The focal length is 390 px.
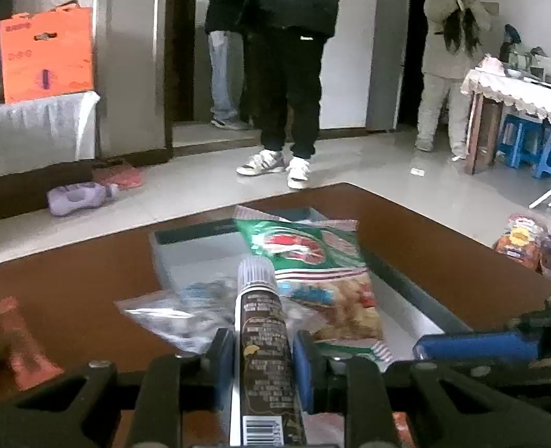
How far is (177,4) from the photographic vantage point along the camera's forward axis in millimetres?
3284

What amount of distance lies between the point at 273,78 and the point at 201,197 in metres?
0.75

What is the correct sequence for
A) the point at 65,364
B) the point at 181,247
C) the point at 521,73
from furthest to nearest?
the point at 521,73 → the point at 181,247 → the point at 65,364

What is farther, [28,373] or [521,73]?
[521,73]

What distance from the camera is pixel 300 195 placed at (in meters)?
0.59

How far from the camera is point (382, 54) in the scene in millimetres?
3439

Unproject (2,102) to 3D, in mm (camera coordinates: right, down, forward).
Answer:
(-1263, -586, 1408)

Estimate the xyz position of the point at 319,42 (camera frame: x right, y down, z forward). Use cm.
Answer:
(22.8, -92.0, 180.1)

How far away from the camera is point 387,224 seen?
511 millimetres

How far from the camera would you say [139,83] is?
209.0 cm

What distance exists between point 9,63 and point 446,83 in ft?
10.23

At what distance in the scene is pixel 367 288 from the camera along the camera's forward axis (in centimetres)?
27.2

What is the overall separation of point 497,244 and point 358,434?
1.37m

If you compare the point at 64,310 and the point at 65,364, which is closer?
the point at 65,364

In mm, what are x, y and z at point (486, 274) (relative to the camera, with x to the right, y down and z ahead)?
(247, 57, 403)

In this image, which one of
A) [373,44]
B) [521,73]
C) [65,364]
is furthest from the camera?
[373,44]

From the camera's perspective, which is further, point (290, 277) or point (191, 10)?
point (191, 10)

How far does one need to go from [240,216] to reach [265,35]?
70.10 inches

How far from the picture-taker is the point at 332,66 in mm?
3079

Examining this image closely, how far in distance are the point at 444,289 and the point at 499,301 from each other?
65 mm

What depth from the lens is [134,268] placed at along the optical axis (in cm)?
36.7

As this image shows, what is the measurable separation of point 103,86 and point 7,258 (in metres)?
1.20

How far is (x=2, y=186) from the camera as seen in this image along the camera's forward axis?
4.768 ft
